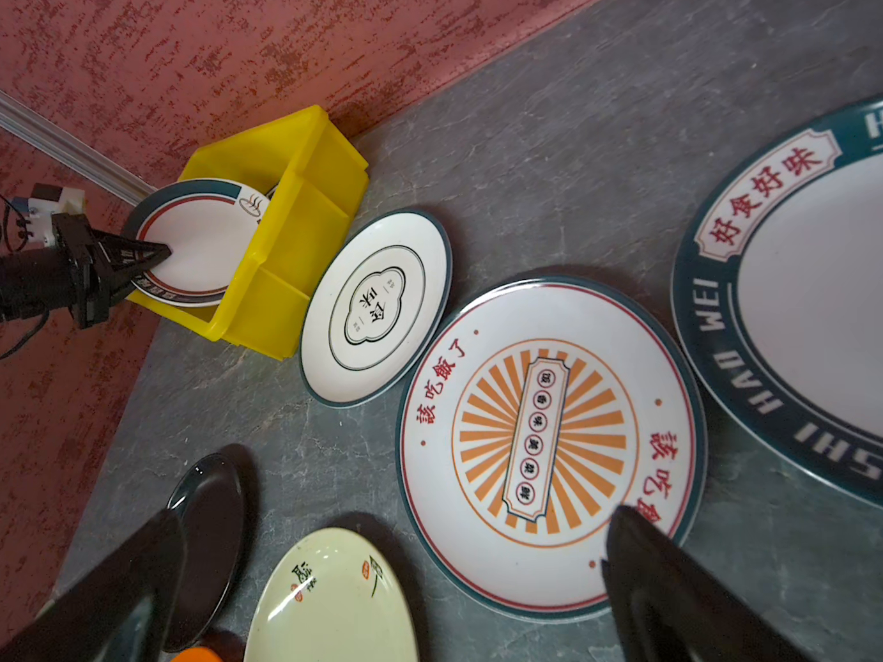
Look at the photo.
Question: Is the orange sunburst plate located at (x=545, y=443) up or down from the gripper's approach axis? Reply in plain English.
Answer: In the gripper frame, the vertical direction toward the orange sunburst plate located at (x=545, y=443) is down.

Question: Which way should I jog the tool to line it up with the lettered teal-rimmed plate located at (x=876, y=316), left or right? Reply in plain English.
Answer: The lettered teal-rimmed plate located at (x=876, y=316) is positioned to the gripper's right.

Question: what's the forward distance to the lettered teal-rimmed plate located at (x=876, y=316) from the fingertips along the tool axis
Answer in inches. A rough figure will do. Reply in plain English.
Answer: Along the gripper's pointing direction, the lettered teal-rimmed plate located at (x=876, y=316) lies ahead of the fingertips by 4 inches.

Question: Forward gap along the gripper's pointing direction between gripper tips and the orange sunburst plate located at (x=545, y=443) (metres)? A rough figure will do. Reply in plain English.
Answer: Measured along the approach axis, the fingertips are short of the orange sunburst plate located at (x=545, y=443) by 0.12 metres.

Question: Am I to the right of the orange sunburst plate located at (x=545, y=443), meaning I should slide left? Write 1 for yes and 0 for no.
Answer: 0

